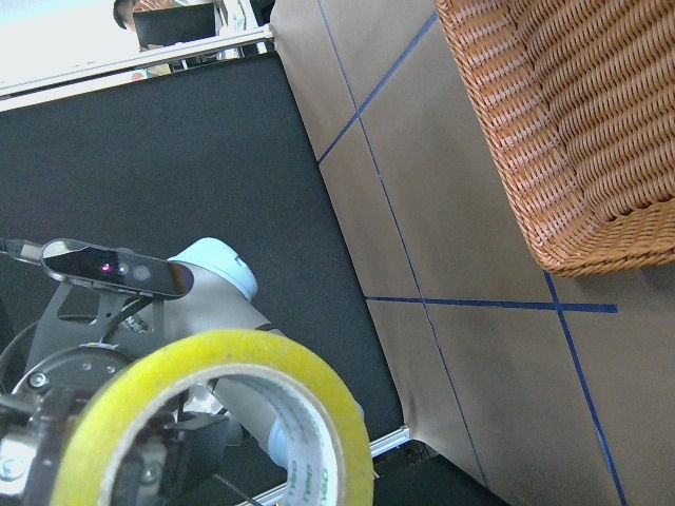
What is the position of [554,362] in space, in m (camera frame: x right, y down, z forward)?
(0.282, 0.145, 0.639)

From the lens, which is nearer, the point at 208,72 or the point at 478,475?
the point at 478,475

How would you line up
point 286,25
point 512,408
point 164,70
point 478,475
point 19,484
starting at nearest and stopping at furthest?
point 19,484, point 512,408, point 478,475, point 286,25, point 164,70

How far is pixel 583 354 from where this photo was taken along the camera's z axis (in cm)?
57.8

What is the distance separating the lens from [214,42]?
4.276ft

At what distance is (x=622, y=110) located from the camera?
1.368 ft

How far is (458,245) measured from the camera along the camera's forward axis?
2.543 ft

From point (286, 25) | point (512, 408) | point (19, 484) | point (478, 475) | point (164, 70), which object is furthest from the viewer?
point (164, 70)

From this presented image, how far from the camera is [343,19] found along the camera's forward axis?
0.90 meters

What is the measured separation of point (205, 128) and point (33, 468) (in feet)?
3.98

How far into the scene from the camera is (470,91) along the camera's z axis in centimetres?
50.7

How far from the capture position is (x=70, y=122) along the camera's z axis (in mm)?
1244

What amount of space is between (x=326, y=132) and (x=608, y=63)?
84.1 centimetres

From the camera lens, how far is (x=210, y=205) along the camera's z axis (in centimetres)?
131.0

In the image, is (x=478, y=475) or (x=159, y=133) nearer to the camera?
(x=478, y=475)

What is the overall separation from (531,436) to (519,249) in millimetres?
326

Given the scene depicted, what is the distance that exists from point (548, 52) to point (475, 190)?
0.24 m

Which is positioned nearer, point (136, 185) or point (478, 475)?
point (478, 475)

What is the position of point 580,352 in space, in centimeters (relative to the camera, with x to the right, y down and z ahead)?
(28.9, 12.1, 58.3)

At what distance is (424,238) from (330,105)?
41.8 centimetres

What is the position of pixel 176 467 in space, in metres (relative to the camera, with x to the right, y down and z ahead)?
(-0.079, 0.106, 0.238)

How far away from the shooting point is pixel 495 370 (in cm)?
79.8

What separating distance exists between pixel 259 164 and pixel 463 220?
0.75 metres
